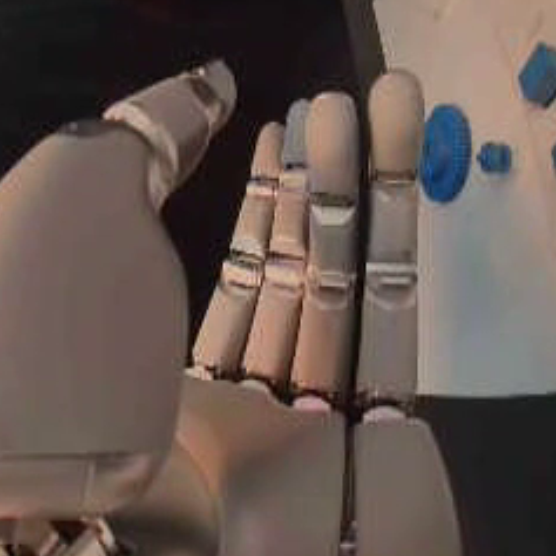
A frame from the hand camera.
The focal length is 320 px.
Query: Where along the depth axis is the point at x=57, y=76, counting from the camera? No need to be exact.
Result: 0.81m
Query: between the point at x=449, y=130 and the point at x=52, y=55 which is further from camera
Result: the point at x=52, y=55
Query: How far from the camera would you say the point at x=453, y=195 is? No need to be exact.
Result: 0.23m
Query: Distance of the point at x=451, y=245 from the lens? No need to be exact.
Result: 0.23m
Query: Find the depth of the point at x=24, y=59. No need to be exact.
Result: 0.82m
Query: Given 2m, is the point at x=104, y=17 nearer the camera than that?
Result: yes
